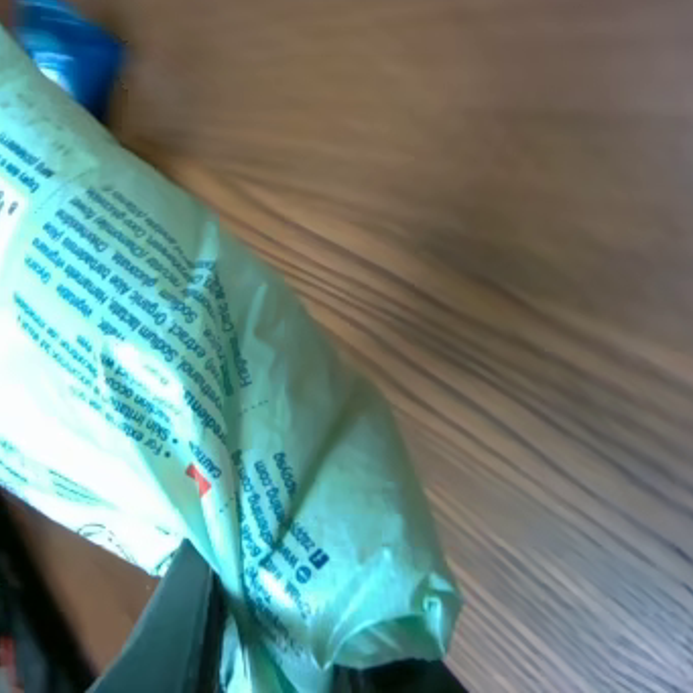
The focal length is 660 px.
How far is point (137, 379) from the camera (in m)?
0.084
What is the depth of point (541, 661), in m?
0.187
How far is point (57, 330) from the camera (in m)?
0.088
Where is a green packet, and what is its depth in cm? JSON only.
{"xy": [159, 405], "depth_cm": 8.2}
